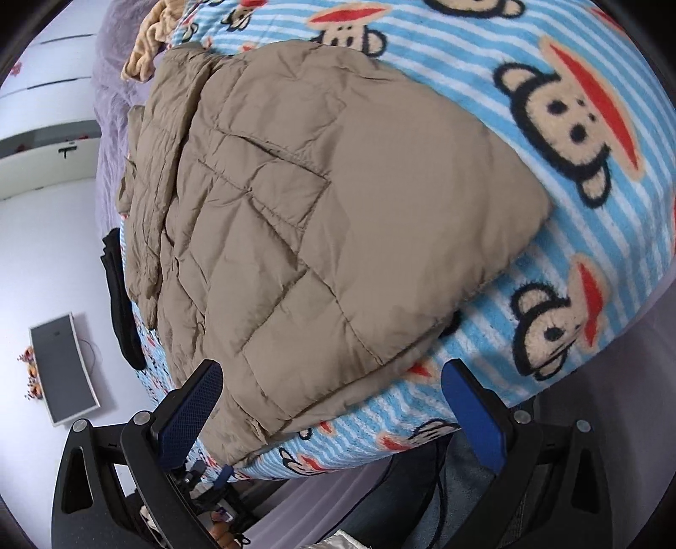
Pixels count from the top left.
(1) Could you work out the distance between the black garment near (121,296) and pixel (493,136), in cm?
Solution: 93.5 centimeters.
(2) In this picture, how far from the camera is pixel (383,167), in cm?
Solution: 11.1 centimeters.
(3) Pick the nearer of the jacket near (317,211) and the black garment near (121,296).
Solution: The jacket.
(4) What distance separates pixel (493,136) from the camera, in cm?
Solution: 7.6 centimeters.
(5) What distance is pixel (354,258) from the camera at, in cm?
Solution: 13.2 centimeters.
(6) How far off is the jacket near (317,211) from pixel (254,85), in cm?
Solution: 12.9 centimeters.
